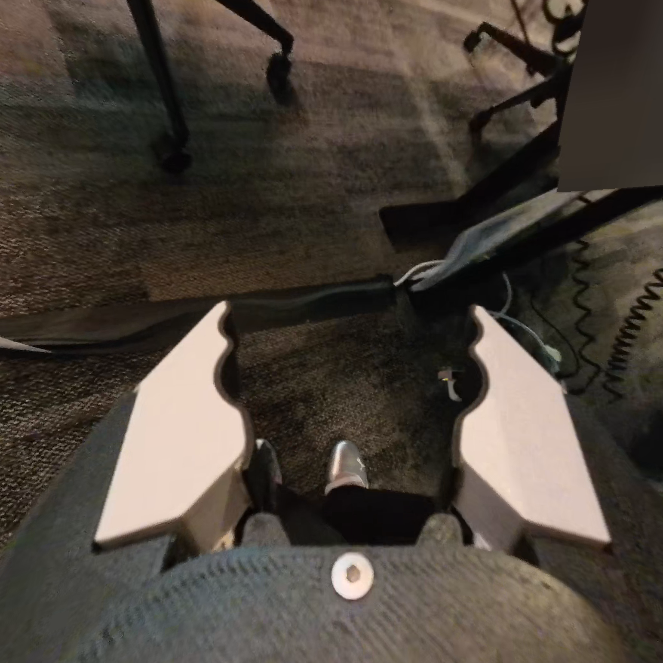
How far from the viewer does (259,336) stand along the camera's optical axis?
71.5cm

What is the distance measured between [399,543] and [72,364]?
1.868 ft

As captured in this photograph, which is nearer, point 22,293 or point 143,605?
point 143,605

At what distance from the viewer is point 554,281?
1182 mm

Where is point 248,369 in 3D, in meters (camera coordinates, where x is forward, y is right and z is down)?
(0.689, -0.157, 0.076)

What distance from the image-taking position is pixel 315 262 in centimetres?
81.2

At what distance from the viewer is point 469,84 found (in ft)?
4.14

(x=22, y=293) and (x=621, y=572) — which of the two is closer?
(x=621, y=572)

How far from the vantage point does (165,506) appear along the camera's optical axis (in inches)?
2.53

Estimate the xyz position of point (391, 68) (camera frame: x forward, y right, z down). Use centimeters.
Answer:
(109.7, 19.5, -82.4)

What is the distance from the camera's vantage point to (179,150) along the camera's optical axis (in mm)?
690

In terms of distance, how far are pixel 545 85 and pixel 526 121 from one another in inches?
9.23

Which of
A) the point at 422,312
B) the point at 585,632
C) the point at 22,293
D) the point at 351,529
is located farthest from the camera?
the point at 422,312

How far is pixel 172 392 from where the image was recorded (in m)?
0.09

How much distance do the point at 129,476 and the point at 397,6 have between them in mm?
1614

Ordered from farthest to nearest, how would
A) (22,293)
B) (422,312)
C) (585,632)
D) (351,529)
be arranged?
(422,312) → (22,293) → (351,529) → (585,632)

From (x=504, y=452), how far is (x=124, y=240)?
74.2cm

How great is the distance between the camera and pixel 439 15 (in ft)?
4.24

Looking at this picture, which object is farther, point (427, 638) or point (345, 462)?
point (345, 462)

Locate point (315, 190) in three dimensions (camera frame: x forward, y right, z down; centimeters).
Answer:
(86.4, -3.4, -34.4)

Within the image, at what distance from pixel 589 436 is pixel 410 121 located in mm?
1219

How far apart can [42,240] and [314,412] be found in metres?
0.55

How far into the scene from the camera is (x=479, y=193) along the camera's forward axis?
3.024ft
